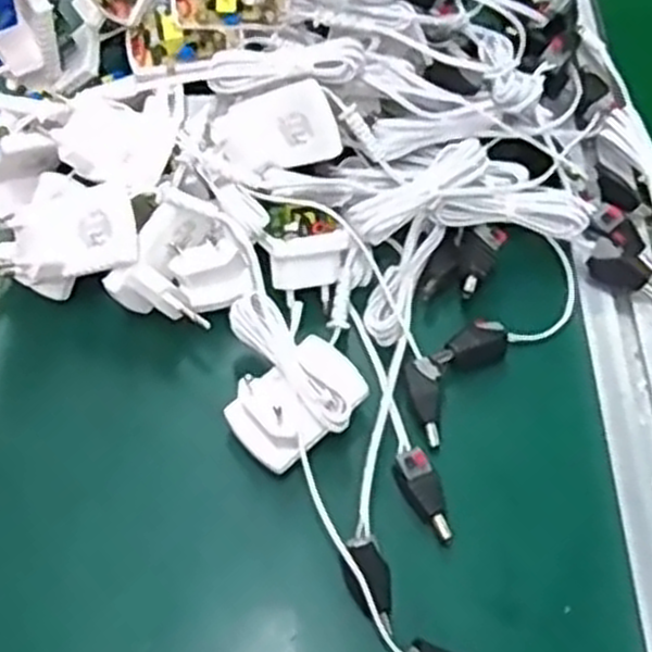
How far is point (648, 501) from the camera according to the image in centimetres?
40.6

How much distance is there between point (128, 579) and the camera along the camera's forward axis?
40.3 centimetres

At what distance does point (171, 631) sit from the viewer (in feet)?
1.311

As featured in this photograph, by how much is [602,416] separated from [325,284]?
141mm

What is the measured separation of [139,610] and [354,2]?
311mm

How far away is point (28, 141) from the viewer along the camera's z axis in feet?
1.357

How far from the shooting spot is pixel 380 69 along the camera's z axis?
429mm

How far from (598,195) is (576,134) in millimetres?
39

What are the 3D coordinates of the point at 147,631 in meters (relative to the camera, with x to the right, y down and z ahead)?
(-0.082, 0.140, 0.398)

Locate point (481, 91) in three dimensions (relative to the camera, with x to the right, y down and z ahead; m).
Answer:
(0.081, -0.123, 0.461)

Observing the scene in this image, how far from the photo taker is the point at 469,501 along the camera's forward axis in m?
0.403

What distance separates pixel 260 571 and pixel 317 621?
33 mm

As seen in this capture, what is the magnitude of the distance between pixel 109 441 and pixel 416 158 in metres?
0.211

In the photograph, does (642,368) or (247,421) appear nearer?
(247,421)

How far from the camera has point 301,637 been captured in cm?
39.9

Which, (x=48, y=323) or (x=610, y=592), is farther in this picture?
(x=48, y=323)

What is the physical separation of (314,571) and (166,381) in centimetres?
11.1

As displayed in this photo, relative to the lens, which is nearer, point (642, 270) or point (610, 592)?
point (610, 592)

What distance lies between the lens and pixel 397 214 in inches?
16.28

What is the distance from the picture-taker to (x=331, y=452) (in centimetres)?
40.1

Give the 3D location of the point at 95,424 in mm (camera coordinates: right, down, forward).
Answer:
(-113, 48, 414)
